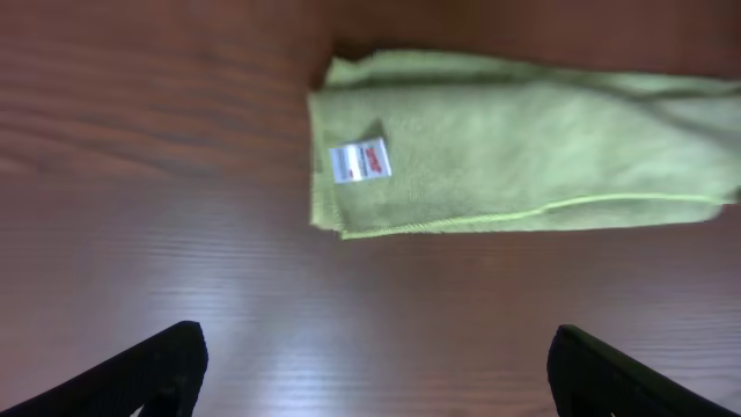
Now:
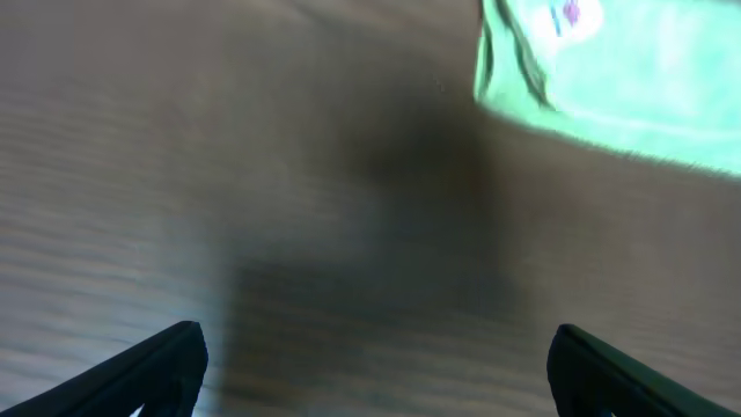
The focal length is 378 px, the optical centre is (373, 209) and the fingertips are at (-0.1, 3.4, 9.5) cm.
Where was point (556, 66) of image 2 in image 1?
[357, 201]
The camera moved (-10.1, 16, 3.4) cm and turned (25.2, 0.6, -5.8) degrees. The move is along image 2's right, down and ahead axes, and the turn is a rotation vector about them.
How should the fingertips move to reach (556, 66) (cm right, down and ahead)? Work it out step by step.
Match in image 1: (357, 201)
Lens distortion: small
Without the rotation = (357, 201) rotated by (-25.2, -0.6, 5.8) degrees = (343, 375)
Parallax in y = 375 - 66 = 309 px
Pixels from centre = 375 - 209 = 166 px
Depth = (focal length × move down - pixels from centre × move ahead) / parallax = (378 × 16 - 166 × 3.4) / 309 = (6048 - 564.4) / 309 = 5483.6 / 309 = 17.7 cm
Right of the camera = (x - centre x) × depth / focal length = (556 - 373) × 17.7 / 378 = 8.6 cm
Down from the camera = (y - centre y) × depth / focal length = (66 - 209) × 17.7 / 378 = -6.7 cm
From the fingertips = (right, down, depth) - fingertips = (8.6, -6.7, 17.7) - (-0.1, 3.4, 9.5) = (8.7, -10.1, 8.2) cm
Between the fingers? no
